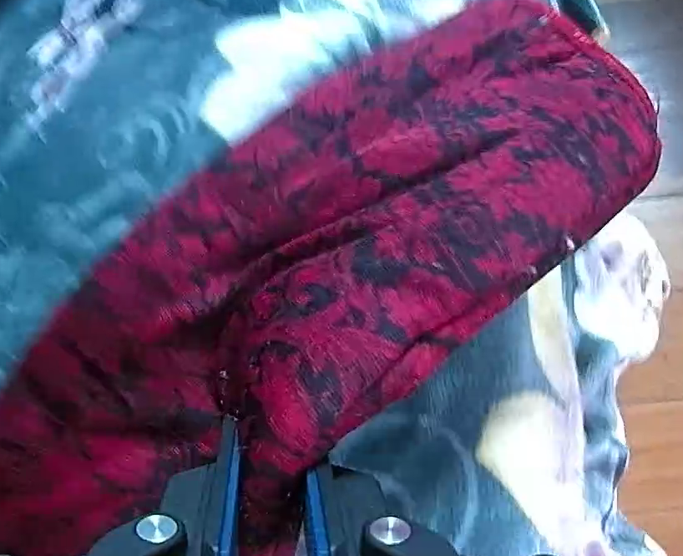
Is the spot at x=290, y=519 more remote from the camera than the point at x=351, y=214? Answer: no
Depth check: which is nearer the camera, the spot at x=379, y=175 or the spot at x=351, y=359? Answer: spot at x=351, y=359
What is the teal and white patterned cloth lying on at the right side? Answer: A wooden floor
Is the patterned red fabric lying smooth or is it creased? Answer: It is creased, with folds running along it.
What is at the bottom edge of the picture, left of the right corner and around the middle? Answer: A gripper's two black-and-blue jaws
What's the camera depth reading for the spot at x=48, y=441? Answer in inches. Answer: 5.6
